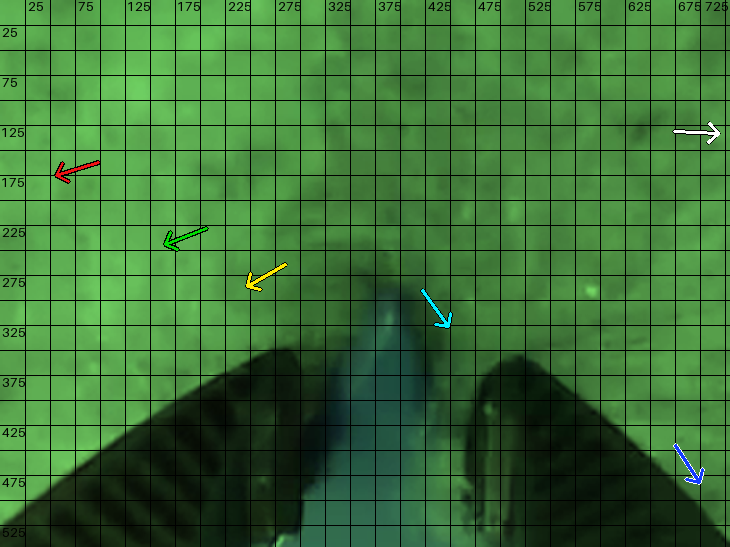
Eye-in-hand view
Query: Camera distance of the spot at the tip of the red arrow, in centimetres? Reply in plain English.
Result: That's 11.3cm.
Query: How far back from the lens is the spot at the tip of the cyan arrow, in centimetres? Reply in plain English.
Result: The camera is 11.9cm from the spot at the tip of the cyan arrow.
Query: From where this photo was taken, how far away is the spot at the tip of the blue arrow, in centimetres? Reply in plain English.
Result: 12.7cm.
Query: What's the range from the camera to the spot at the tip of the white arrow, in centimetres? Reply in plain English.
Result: 10.8cm from the camera.
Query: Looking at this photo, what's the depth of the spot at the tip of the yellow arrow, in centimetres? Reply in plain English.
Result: The spot at the tip of the yellow arrow sits about 11.8cm away.
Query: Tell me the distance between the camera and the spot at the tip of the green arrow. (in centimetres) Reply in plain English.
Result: Looks like 11.6cm.
